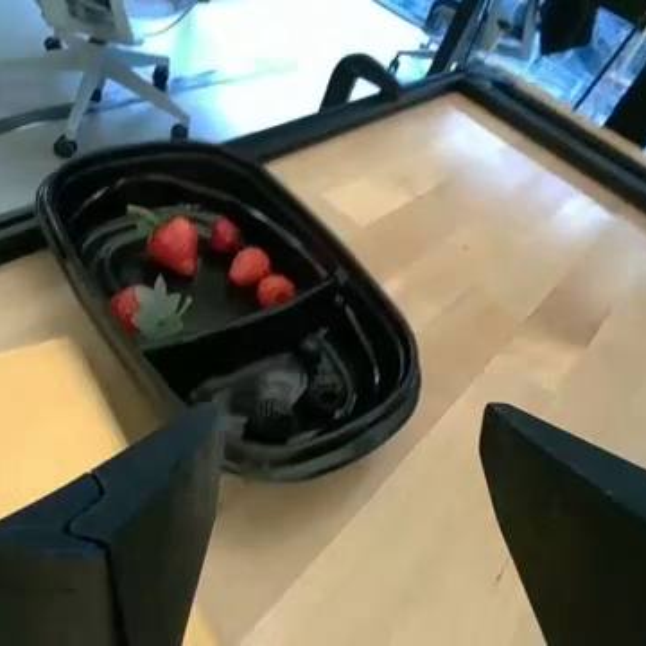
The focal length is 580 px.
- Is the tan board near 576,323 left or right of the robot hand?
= right
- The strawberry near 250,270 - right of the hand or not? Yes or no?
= no
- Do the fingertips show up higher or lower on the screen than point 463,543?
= higher
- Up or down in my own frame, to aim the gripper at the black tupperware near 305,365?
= down
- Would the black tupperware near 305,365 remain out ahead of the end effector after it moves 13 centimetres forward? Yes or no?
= yes
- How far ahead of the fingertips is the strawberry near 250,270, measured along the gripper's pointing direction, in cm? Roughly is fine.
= 26
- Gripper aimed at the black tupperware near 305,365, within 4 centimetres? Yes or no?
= no
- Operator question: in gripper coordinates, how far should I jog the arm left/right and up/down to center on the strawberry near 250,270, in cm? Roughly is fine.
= left: 4 / down: 4
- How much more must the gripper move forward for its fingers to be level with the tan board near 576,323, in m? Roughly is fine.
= 0.35
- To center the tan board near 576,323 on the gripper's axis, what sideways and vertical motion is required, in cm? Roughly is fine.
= right: 22 / down: 10
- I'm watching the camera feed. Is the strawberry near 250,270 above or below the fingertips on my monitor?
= above
